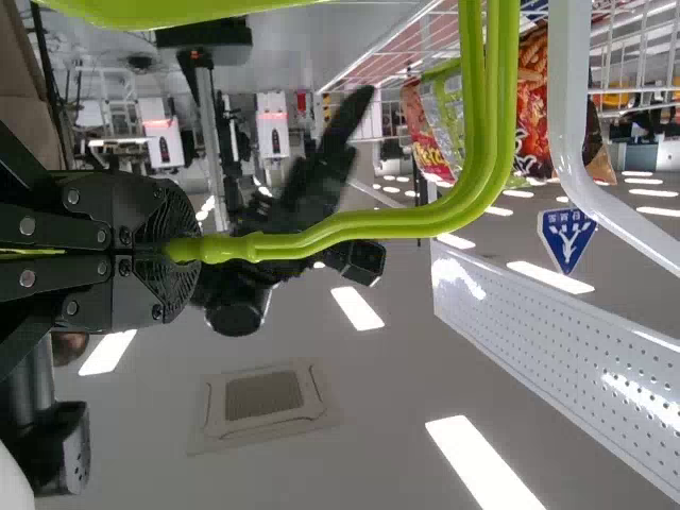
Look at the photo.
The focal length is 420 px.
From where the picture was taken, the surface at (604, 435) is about 55.4 cm away.
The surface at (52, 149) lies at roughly 137.0 cm from the camera.
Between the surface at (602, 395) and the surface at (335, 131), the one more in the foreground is the surface at (335, 131).
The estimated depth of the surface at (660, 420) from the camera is 46.9 cm.
